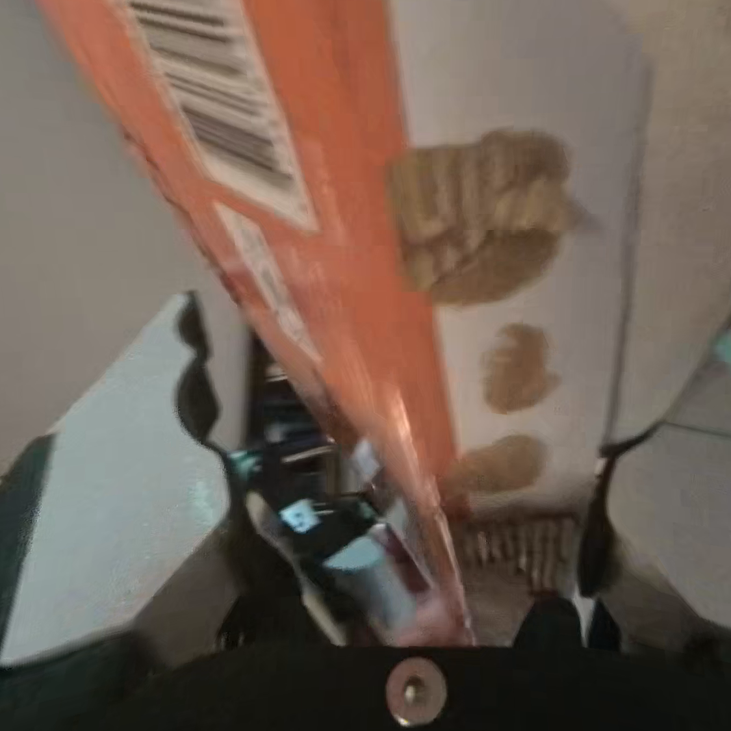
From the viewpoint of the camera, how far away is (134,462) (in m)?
0.086

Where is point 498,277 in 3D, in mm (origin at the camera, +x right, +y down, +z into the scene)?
(14, -9, 51)

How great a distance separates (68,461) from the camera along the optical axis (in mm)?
87

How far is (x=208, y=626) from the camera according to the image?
0.075 meters

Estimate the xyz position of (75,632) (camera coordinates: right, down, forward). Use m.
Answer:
(-0.032, 0.029, 0.065)

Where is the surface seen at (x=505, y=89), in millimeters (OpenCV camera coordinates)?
(11, -22, 38)

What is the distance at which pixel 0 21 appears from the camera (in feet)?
1.942

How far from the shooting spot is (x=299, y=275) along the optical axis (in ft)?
0.219

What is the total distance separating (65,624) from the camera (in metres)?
0.066

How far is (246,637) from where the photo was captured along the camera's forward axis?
0.887 feet

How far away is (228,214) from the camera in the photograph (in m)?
0.071

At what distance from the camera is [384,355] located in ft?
0.210
